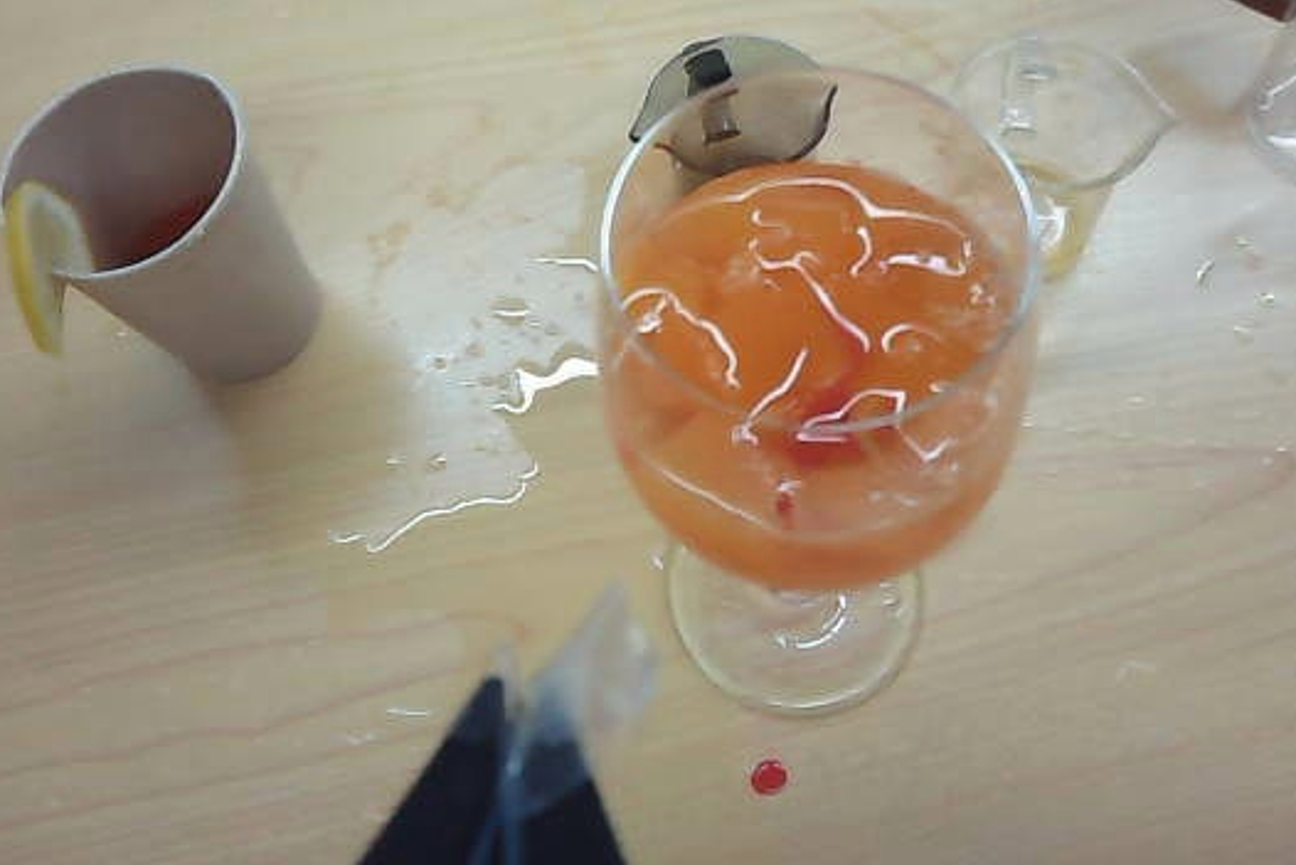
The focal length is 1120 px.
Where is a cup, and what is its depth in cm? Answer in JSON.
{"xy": [141, 149], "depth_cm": 36.7}
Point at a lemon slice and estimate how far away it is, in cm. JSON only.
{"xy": [48, 242], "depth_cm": 30.6}
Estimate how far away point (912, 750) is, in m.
0.312
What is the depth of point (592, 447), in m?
0.368
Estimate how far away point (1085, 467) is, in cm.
34.7
